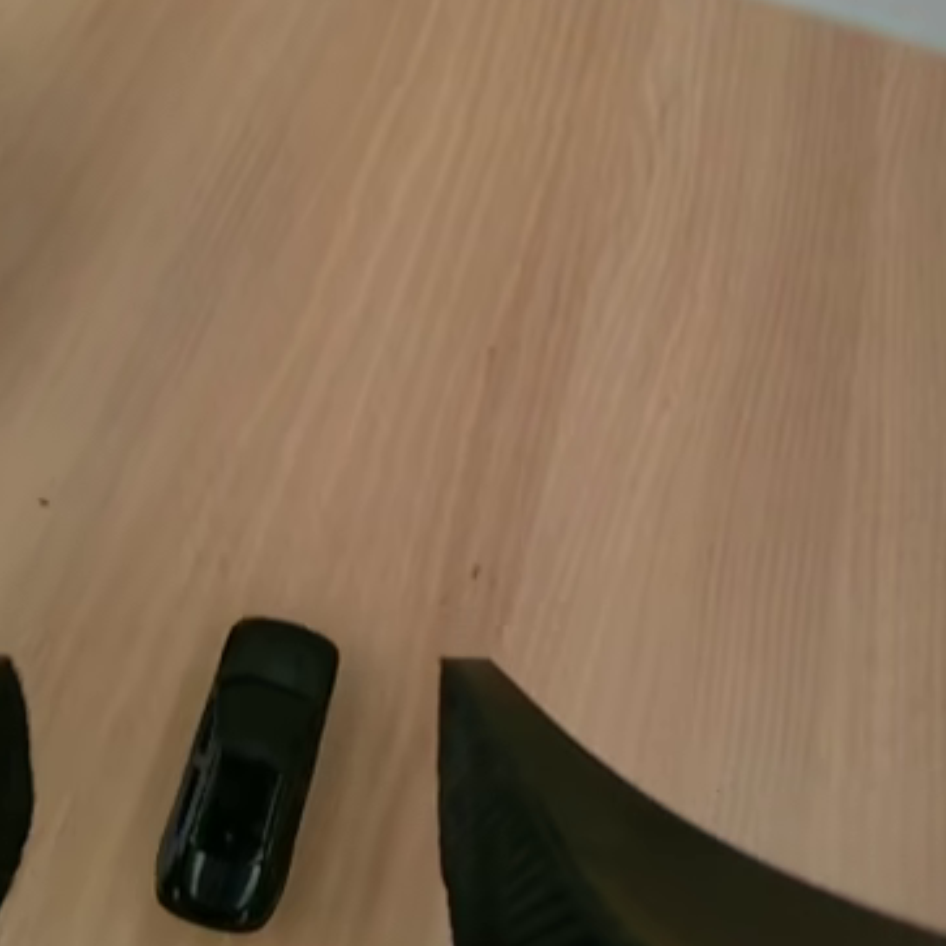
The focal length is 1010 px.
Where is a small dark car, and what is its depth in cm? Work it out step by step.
Location: (228, 840)
Opposite edges: (204, 922), (298, 627)
Size in the image = √((298 - 204)² + (922 - 627)²) = 310 px
Actual size ≈ 6.5 cm
Depth = focal length × actual size / size in the image = 1010 × 6.5 / 310 = 21.2 cm
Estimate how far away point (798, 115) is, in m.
0.344
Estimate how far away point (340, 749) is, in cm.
24.0
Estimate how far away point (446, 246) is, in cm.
30.6
